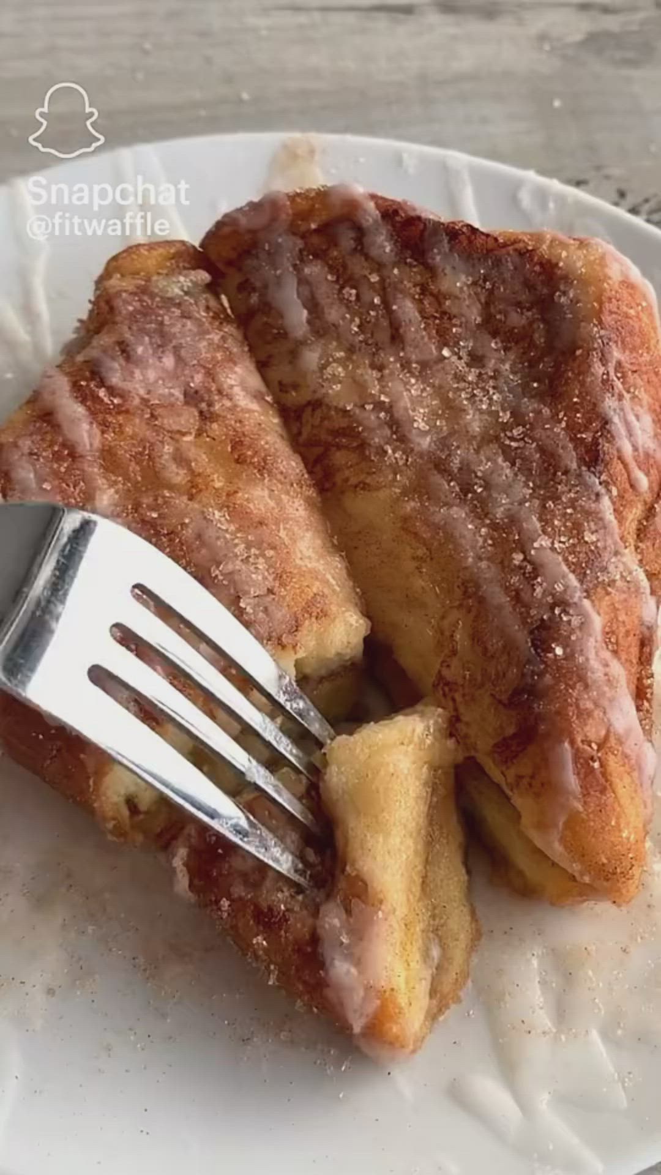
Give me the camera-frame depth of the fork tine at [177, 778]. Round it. 28 centimeters
